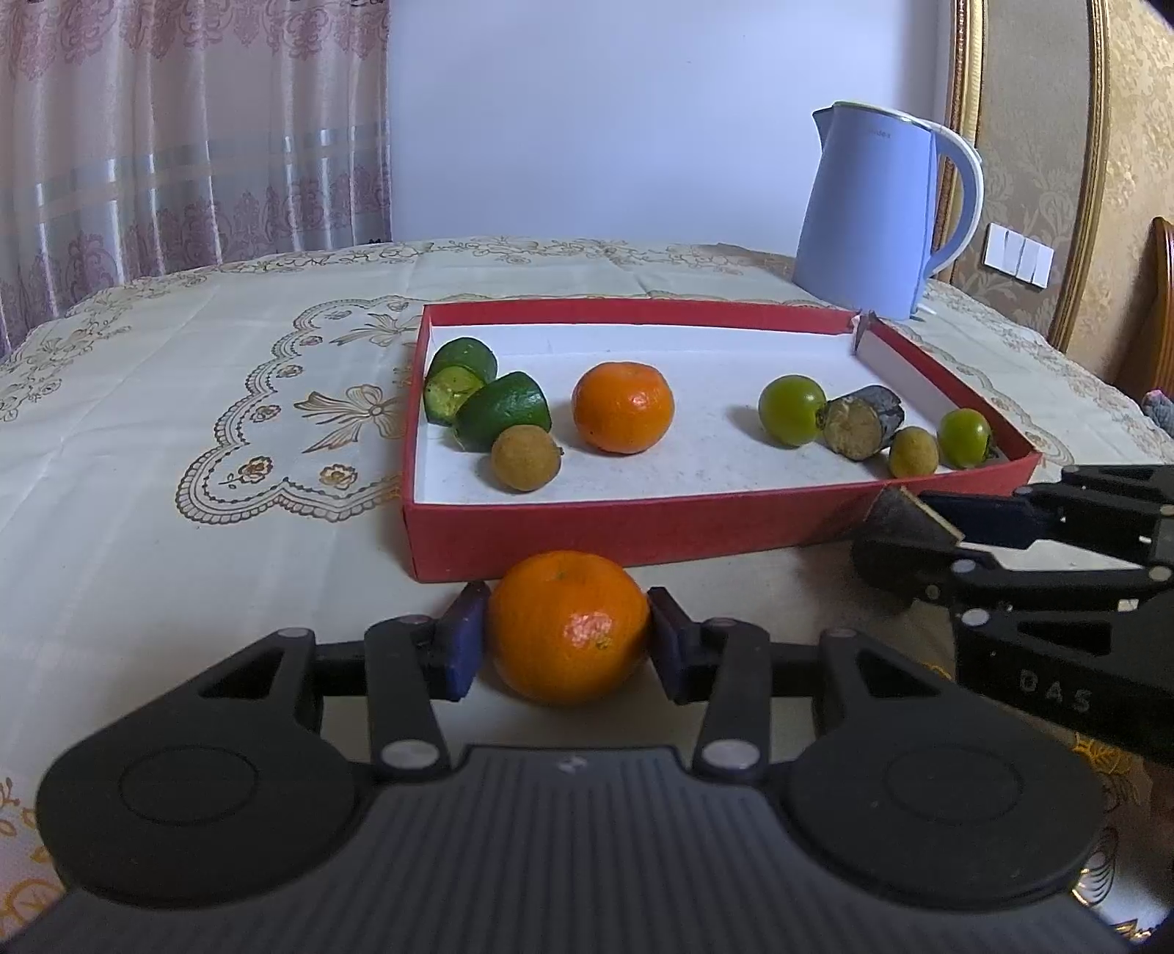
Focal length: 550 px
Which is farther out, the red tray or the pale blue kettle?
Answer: pale blue kettle
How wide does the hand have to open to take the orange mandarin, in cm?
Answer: 3.8
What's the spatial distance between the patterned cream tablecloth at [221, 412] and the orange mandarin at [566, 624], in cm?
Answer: 24.7
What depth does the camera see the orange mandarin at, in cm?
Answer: 12.1
